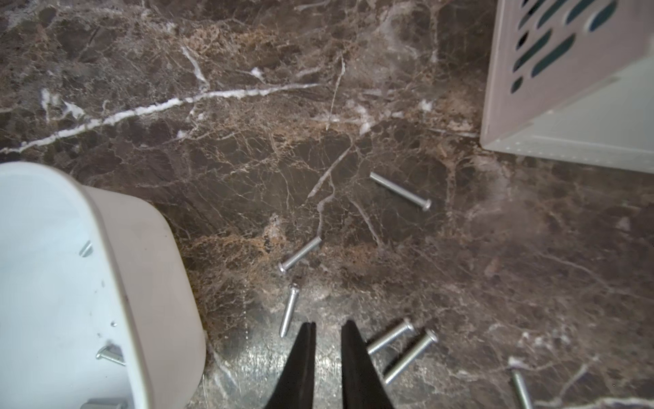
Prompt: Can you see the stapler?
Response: no

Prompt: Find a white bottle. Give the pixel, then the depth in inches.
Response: not in the image

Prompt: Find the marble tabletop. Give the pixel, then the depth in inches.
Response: x=212, y=159, 7 in

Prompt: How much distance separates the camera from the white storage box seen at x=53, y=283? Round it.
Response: 7 in

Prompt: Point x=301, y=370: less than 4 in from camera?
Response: yes

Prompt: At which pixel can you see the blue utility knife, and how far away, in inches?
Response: blue utility knife not found

